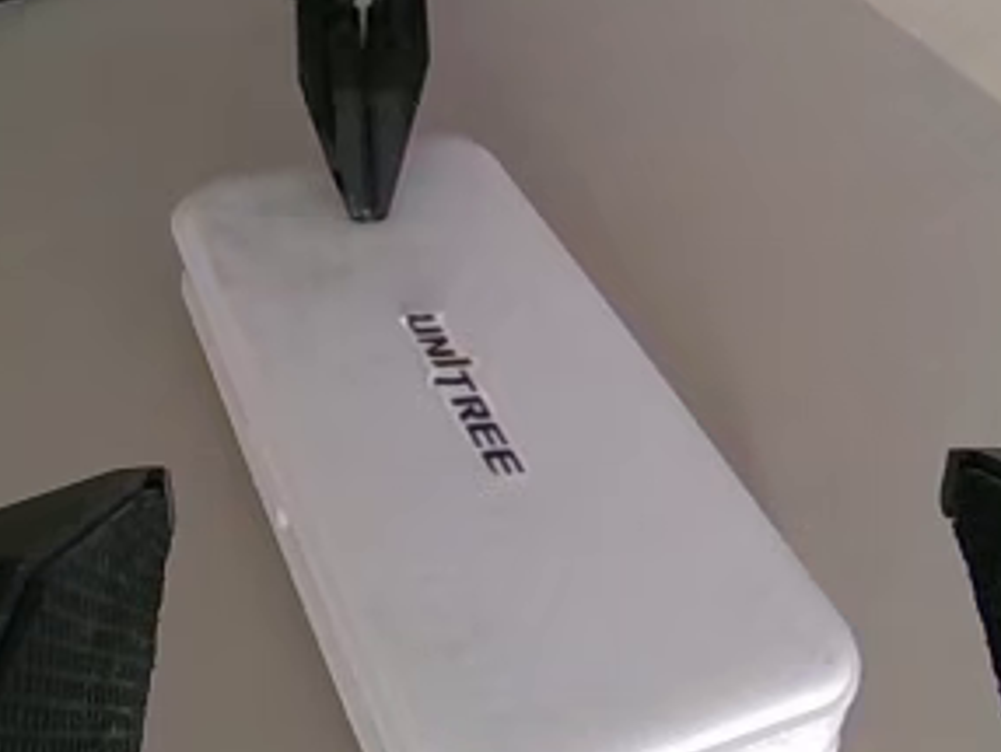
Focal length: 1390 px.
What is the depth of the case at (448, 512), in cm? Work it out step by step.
Actual span ≈ 9.0 cm
Opposite edges: (293, 574), (690, 416)
Span in the image = √((690 - 293)² + (574 - 416)²) = 427 px
Depth = focal length × actual span / span in the image = 1390 × 9.0 / 427 = 29.3 cm
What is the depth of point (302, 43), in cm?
34.2
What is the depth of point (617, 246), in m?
0.371
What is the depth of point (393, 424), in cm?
29.2
